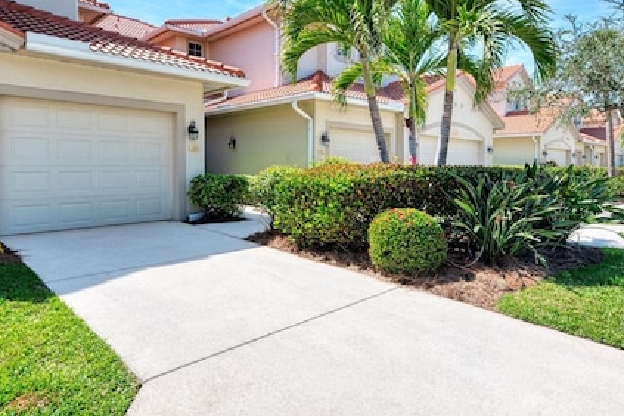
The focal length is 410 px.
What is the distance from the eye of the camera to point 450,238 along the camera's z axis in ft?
20.9

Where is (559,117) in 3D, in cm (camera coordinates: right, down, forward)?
(1067, -392, 1654)

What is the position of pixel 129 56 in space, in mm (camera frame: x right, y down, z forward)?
(-3580, -3014, 8056)

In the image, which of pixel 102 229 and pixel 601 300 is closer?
pixel 601 300

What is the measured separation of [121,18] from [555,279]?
18971 millimetres

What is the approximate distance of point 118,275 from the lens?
5639 mm

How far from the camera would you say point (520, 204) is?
5.91 m

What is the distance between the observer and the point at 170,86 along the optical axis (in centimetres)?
944

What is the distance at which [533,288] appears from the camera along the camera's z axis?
16.2 ft

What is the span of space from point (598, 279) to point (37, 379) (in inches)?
239

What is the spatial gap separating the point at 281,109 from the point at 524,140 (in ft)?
55.8

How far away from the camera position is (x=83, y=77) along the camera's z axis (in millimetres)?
8288

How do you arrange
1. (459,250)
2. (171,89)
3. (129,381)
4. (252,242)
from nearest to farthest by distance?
(129,381) → (459,250) → (252,242) → (171,89)

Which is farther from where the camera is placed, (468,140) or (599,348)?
(468,140)

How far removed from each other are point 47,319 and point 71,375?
4.18 ft

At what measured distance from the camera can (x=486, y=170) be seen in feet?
23.3

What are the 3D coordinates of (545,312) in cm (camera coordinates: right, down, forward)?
(244, 107, 421)

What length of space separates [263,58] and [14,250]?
10115 mm

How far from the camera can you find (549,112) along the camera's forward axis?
768 inches

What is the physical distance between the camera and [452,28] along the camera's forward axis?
657 cm

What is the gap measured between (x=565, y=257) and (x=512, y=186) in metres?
1.41

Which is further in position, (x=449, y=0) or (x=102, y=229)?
(x=102, y=229)

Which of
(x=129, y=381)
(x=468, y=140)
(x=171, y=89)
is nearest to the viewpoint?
(x=129, y=381)
